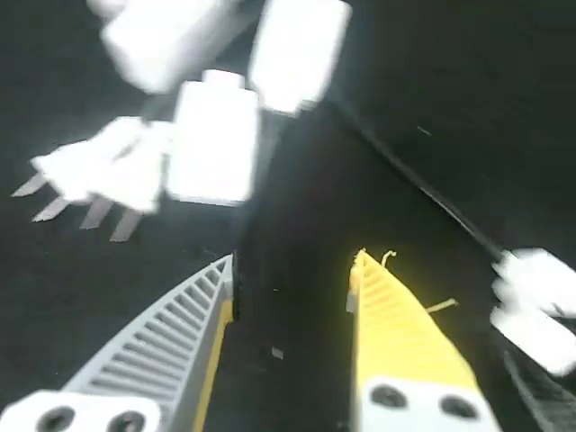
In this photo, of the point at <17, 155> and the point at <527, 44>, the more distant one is the point at <527, 44>.
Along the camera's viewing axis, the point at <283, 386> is 184 mm out.
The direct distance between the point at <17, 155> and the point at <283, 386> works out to 156 mm.
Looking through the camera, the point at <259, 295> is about 188 mm away.
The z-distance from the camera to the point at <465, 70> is 227 mm.
